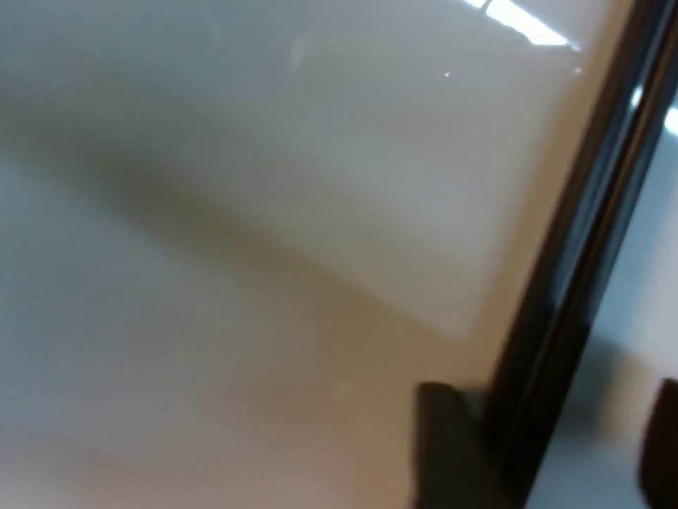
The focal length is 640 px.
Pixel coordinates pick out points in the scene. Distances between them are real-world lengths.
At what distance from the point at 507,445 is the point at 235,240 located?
0.065 metres

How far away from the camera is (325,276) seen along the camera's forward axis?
0.122 metres

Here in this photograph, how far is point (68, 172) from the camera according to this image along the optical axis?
0.116 meters

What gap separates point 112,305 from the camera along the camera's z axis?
4.82 inches

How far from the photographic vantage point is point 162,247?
12.0 centimetres

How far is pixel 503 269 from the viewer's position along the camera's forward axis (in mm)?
122

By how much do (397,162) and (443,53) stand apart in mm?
20

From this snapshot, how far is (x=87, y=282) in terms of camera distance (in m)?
0.121

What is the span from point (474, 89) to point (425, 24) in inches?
0.55

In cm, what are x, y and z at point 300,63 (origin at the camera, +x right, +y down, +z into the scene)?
(-0.7, -3.3, 11.2)

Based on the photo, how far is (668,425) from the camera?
125mm

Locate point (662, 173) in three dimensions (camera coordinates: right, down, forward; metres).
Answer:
(0.058, -0.015, 0.118)

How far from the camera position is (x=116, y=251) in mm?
120

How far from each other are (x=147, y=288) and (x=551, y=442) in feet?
0.283

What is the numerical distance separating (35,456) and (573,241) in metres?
0.114

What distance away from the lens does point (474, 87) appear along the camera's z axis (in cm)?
11.4

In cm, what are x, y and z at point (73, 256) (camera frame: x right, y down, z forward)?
(-5.0, 0.0, 12.0)

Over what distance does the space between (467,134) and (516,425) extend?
5.6 centimetres
